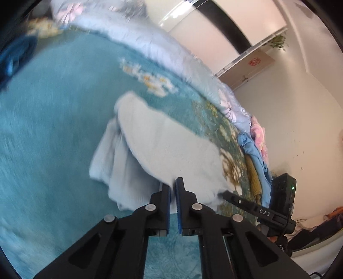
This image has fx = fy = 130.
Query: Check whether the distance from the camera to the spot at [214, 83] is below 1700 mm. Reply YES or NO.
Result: YES
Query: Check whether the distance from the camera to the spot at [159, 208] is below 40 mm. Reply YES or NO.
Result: NO
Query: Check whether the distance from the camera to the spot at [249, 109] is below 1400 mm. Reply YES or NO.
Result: NO
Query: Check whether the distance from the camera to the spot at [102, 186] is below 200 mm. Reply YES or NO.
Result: YES
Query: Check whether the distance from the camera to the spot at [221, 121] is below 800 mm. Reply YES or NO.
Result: YES
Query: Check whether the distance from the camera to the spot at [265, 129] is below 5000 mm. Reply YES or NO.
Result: YES
